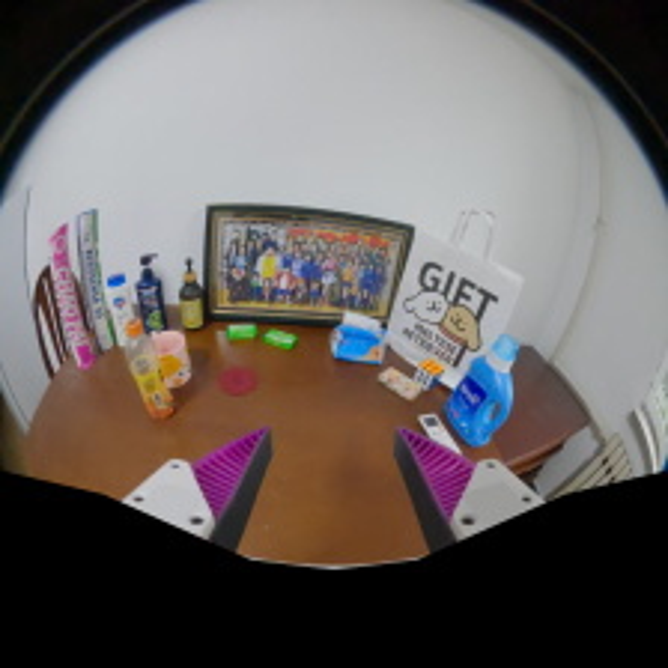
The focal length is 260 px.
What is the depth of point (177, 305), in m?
0.796
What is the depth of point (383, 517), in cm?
34.0
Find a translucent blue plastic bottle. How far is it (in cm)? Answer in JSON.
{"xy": [490, 392], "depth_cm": 45.2}
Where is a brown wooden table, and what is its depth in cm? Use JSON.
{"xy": [299, 433], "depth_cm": 47.4}
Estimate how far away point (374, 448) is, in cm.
46.7
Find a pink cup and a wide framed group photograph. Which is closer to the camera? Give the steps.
Pink cup: pixel (174, 356), depth ≈ 46.4 cm
Wide framed group photograph: pixel (308, 266), depth ≈ 75.0 cm
Compare the depths: 46.4 < 75.0
Closer: pink cup
